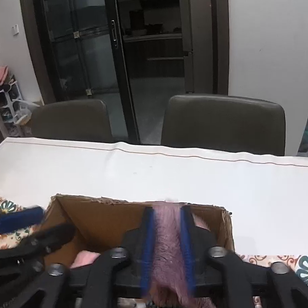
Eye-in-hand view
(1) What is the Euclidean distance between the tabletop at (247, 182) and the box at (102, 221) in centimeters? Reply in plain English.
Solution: From the tabletop at (247, 182) to the box at (102, 221) it is 33.8 cm.
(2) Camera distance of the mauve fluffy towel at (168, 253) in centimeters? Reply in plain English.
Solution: The mauve fluffy towel at (168, 253) has a depth from the camera of 11.1 cm.
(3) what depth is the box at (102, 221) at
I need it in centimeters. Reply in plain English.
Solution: The distance from the camera to the box at (102, 221) is 28.2 cm.
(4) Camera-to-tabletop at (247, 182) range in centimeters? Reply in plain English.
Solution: The tabletop at (247, 182) sits 44.8 cm from the camera.
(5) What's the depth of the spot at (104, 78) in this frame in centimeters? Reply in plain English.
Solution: The camera sees the spot at (104, 78) at a depth of 156.7 cm.
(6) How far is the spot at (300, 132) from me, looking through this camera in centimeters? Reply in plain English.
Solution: Looking through the camera, the spot at (300, 132) is about 123.5 cm away.
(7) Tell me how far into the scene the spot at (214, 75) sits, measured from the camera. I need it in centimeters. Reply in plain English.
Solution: The depth at the spot at (214, 75) is 133.3 cm.
